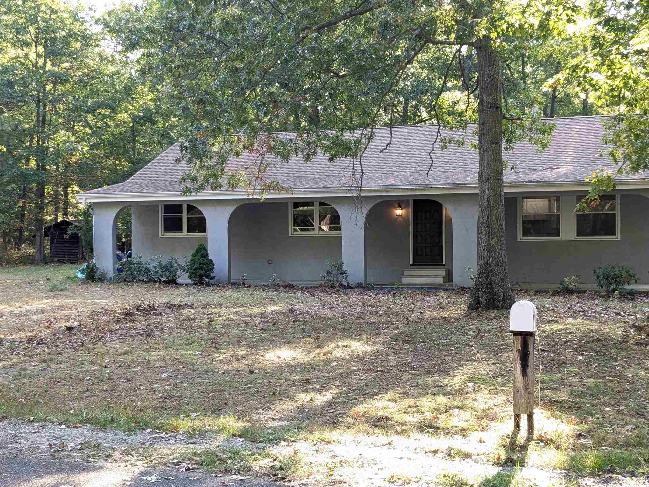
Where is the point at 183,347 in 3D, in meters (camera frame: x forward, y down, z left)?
(10.16, 1.49, 2.02)

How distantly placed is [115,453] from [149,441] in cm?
39

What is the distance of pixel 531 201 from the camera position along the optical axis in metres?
18.1

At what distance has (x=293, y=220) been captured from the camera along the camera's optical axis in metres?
19.9

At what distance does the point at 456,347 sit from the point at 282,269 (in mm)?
10500

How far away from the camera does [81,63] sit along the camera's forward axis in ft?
105

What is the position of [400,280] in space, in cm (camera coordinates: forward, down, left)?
(1920, 100, -206)

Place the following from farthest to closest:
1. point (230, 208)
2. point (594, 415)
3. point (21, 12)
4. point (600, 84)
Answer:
point (21, 12) → point (230, 208) → point (600, 84) → point (594, 415)

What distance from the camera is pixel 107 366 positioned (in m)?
8.86

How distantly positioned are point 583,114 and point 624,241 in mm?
18456

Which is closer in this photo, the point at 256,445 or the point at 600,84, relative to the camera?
the point at 256,445

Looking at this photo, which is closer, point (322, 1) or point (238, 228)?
point (322, 1)

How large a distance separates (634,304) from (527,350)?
9820 mm

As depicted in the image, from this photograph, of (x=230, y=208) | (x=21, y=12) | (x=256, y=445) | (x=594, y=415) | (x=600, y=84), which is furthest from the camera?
(x=21, y=12)

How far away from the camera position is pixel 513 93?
1899cm

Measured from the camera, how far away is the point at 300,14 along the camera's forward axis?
11.5m

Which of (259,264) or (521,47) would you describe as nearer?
(521,47)

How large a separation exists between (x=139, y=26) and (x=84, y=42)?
17.2 meters

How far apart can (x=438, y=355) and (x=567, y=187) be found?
28.3 ft

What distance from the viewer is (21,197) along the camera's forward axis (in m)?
31.5

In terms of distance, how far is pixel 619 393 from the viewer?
23.8ft

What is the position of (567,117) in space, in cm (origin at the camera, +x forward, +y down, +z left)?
(2123, -374, -724)

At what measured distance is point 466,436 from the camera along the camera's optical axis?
228 inches
